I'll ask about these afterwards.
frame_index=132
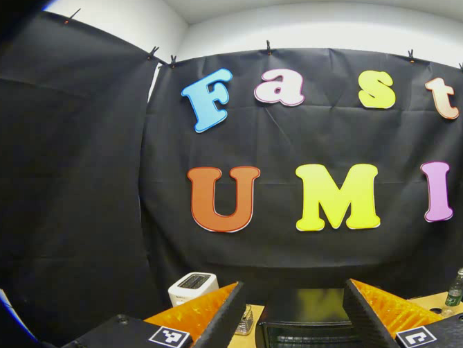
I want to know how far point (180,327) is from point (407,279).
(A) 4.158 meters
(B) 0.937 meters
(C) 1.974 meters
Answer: (B) 0.937 meters
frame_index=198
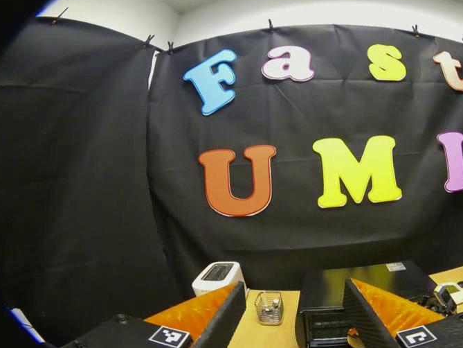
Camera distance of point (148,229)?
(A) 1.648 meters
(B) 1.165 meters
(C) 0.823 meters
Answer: (C) 0.823 meters
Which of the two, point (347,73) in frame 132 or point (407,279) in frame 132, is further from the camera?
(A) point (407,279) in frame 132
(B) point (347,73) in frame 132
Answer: (B) point (347,73) in frame 132
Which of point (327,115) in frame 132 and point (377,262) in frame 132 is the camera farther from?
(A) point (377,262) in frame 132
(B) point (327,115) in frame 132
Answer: (B) point (327,115) in frame 132
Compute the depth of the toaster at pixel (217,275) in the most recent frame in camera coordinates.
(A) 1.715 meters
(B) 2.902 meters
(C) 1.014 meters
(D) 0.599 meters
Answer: (D) 0.599 meters
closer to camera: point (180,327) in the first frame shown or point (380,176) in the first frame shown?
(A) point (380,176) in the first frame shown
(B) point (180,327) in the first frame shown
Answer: (B) point (180,327) in the first frame shown
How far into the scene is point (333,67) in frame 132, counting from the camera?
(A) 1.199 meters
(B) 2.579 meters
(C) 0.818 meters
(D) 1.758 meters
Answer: (C) 0.818 meters
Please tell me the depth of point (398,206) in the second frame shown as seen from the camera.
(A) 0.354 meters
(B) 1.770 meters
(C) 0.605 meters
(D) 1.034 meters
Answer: (C) 0.605 meters
